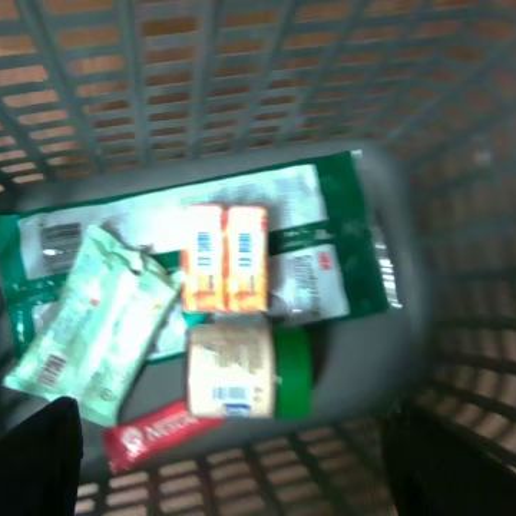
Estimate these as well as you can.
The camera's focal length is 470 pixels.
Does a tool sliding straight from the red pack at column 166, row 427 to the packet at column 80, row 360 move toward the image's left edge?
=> Yes
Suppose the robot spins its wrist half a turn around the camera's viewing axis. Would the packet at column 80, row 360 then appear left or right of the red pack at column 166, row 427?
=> Right
